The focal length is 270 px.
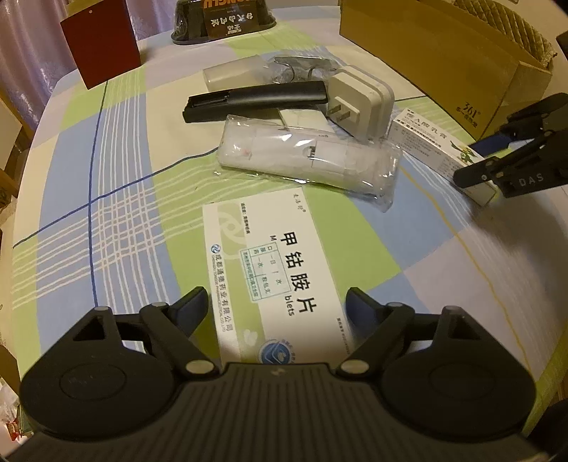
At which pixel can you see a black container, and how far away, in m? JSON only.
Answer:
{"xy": [223, 21], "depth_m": 0.359}

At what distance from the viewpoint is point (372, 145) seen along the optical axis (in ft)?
0.649

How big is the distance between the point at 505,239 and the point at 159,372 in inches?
11.13

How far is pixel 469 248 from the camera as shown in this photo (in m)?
0.182

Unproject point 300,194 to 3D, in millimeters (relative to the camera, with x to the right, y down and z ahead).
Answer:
(17, -25, 203)

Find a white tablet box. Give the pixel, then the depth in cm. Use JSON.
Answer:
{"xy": [277, 269], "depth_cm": 16.8}

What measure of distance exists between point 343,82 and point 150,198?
0.197 m

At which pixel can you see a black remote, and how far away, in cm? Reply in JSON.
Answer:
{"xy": [256, 101], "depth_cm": 24.4}

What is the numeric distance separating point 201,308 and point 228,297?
0.107 feet

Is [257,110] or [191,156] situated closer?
[191,156]

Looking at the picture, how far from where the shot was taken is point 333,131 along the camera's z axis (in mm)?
234

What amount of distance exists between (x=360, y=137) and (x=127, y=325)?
9.22 inches

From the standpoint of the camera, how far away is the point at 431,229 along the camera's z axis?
19.1 centimetres

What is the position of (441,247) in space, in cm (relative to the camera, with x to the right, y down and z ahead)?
(13.0, 1.6, 18.3)

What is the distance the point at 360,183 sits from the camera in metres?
0.194

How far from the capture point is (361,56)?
348 millimetres

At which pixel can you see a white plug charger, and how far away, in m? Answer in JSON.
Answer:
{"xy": [359, 103], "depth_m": 0.205}

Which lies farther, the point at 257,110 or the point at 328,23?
the point at 328,23

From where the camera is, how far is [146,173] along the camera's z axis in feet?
0.732

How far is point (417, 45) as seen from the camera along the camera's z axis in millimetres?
261

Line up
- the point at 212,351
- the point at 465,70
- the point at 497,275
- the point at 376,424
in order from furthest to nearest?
1. the point at 465,70
2. the point at 497,275
3. the point at 212,351
4. the point at 376,424

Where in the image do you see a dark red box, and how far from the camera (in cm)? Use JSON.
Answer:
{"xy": [103, 46], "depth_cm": 27.3}
